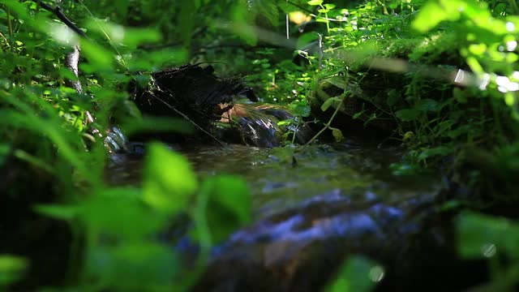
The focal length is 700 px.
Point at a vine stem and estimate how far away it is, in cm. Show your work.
Location: (327, 124)
Edges: (306, 146), (343, 97)
Size in the image = sqrt((343 - 306)**2 + (146 - 97)**2) = 61 px
Actual size ~ 14.2 cm
Distance = focal length * actual size / size in the image = 700 * 14.2 / 61 = 163.0 cm
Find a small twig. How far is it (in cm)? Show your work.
Location: (188, 119)
Edges: (152, 95), (225, 145)
Size in the image = sqrt((225 - 152)**2 + (145 - 95)**2) = 88 px
Actual size ~ 20.9 cm
Distance = focal length * actual size / size in the image = 700 * 20.9 / 88 = 166.2 cm
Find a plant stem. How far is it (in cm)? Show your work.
Location: (10, 30)
Edges: (8, 8), (13, 51)
Size in the image = sqrt((13 - 8)**2 + (51 - 8)**2) = 43 px
Actual size ~ 9.0 cm
Distance = focal length * actual size / size in the image = 700 * 9.0 / 43 = 146.5 cm
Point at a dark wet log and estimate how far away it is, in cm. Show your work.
Location: (190, 93)
Edges: (136, 95), (251, 92)
Size in the image = sqrt((251 - 136)**2 + (95 - 92)**2) = 115 px
Actual size ~ 29.3 cm
Distance = focal length * actual size / size in the image = 700 * 29.3 / 115 = 178.3 cm
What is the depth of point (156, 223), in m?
0.873
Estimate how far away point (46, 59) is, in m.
1.578
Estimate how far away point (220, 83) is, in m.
1.823
